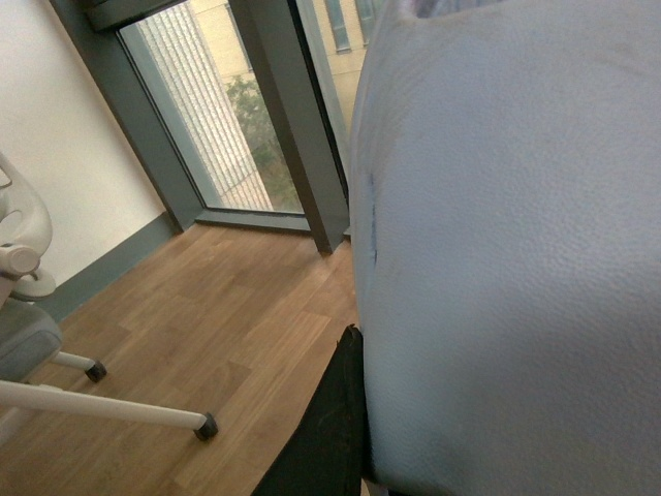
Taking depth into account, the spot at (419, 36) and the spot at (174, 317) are 132 cm apart.
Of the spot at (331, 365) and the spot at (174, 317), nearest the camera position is the spot at (331, 365).
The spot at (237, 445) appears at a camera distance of 83 cm.
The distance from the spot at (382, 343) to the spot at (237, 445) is 87 cm.
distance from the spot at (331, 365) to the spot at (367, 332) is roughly 1 cm
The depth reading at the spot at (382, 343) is 7 cm.
